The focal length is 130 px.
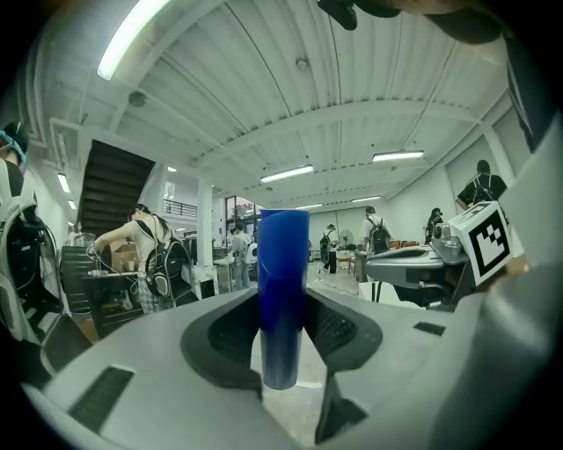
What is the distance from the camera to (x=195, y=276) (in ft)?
5.72

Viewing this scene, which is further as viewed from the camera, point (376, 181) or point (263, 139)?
point (376, 181)

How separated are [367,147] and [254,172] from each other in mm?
2701

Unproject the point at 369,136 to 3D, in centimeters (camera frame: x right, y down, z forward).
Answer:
(174.8, -173.0, 203.1)

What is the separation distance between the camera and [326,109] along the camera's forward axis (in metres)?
1.50

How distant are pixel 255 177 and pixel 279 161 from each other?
0.81 metres

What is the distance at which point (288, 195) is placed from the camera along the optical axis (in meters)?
5.04

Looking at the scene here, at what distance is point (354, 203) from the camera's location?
5153mm

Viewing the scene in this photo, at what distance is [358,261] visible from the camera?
9.285 feet

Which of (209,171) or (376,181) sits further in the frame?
(376,181)

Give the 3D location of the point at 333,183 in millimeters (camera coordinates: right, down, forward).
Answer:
(1795, -1406, 4194)

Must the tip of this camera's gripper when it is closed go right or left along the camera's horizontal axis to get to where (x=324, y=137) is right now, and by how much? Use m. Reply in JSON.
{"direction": "right", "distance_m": 0.815}

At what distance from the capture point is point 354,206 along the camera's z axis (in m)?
5.18

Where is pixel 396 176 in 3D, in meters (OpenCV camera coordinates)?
(3.934, -1.661, 3.535)

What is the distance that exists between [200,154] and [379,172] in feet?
15.88

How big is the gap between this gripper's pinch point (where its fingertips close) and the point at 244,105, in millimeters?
2164

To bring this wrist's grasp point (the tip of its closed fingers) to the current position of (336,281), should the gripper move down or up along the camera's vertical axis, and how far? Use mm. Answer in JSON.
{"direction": "down", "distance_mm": 1567}

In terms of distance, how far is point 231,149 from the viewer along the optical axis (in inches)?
81.05

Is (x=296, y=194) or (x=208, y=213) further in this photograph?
(x=296, y=194)

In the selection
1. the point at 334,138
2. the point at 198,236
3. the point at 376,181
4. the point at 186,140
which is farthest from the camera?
the point at 376,181

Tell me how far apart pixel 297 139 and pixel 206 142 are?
1.67 m

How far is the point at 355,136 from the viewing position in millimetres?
2090

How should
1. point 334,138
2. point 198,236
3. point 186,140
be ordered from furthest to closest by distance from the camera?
point 198,236 → point 334,138 → point 186,140

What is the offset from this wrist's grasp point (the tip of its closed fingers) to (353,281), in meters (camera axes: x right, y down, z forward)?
(1.995, 1.514, 3.133)

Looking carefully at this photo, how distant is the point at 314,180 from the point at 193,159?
3255 millimetres

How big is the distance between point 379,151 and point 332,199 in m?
2.59

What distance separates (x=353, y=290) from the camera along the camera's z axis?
107.03 inches
